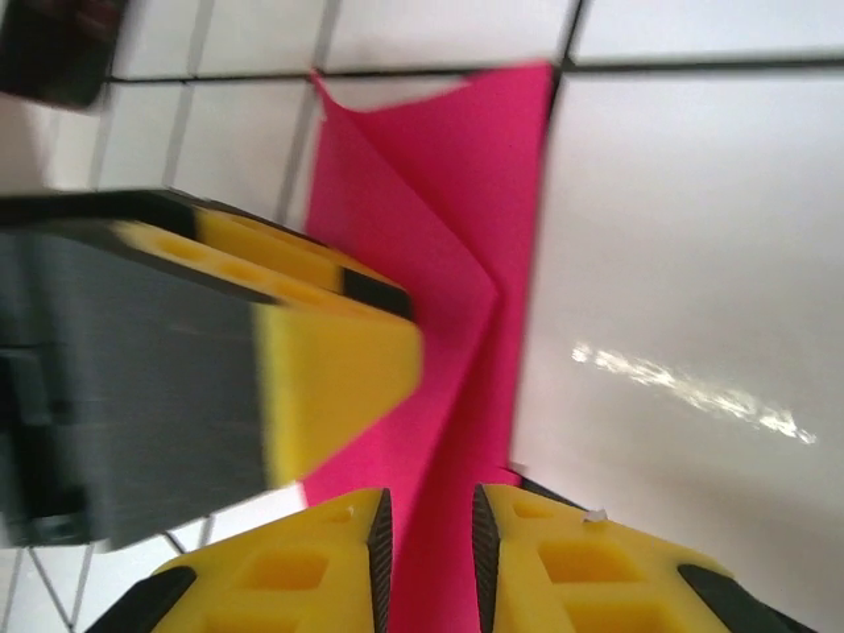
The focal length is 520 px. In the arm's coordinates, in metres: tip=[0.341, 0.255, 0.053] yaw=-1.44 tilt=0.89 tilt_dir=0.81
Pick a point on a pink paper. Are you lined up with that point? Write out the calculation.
Pink paper: pixel (426, 185)
Going straight down, the gripper lands at: (534, 489)
Offset right in the picture ≈ -0.026 m
Offset up in the picture ≈ 0.083 m
Picture right, in the arm's axes = (cos(yaw), sin(yaw)) = (cos(-1.44), sin(-1.44)) = (0.130, -0.991)
Picture up, in the arm's axes = (-sin(yaw), cos(yaw)) = (0.991, 0.130)
Move = offset right × picture right + offset up × picture up = -0.026 × (0.130, -0.991) + 0.083 × (0.991, 0.130) = (0.079, 0.037) m
New position = tip + move = (0.341, 0.255) + (0.079, 0.037) = (0.420, 0.292) m
Distance to move = √(0.079² + 0.037²) = 0.087 m
Lined up (within 0.02 m)? 0.087 ≥ 0.02, so no
